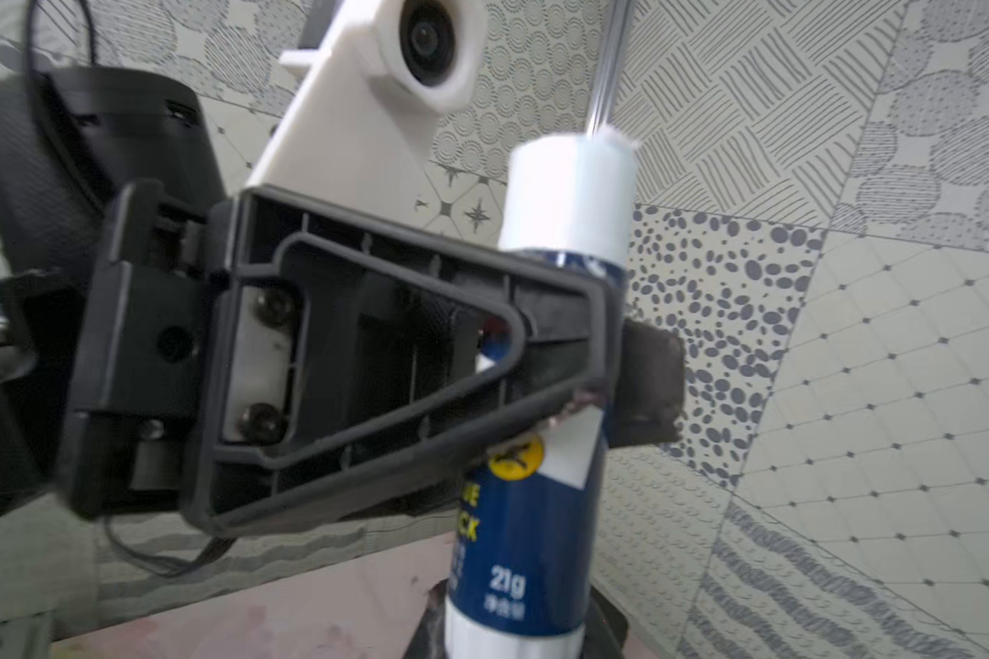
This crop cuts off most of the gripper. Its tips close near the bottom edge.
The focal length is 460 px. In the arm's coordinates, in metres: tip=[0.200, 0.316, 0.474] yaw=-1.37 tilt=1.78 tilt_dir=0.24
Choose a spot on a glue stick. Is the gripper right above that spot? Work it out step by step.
Glue stick: pixel (529, 532)
Going straight down, the gripper lands at: (506, 626)
Error right in the image: about -0.002 m
Error up in the image: about -0.017 m (measured parallel to the ground, though from here the point appears above the landing spot)
Image right, in the arm's axes = (cos(yaw), sin(yaw)) = (cos(-1.37), sin(-1.37)) = (0.199, -0.980)
Image up, in the arm's axes = (-sin(yaw), cos(yaw)) = (0.980, 0.199)
Move = error right * image right + error up * image up = -0.002 * (0.199, -0.980) + (-0.017) * (0.980, 0.199) = (-0.017, -0.001) m
Target = tip + move = (0.200, 0.316) + (-0.017, -0.001) = (0.183, 0.315) m
Length of the move = sqrt((-0.017)^2 + (-0.001)^2) = 0.017 m
Lined up (within 0.02 m)? 0.017 < 0.02, so yes
